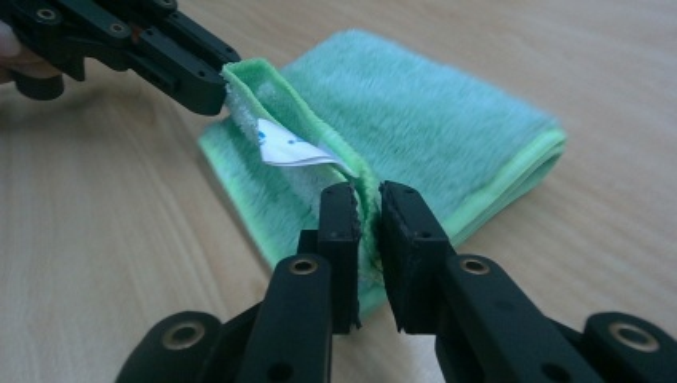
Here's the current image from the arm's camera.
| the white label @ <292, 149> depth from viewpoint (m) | 0.097 |
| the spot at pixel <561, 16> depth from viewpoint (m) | 0.254 |
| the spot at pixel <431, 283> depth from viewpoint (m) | 0.073 |
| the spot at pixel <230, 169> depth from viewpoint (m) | 0.160 |
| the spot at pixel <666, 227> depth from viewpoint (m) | 0.132 |
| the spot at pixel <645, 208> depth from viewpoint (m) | 0.139 |
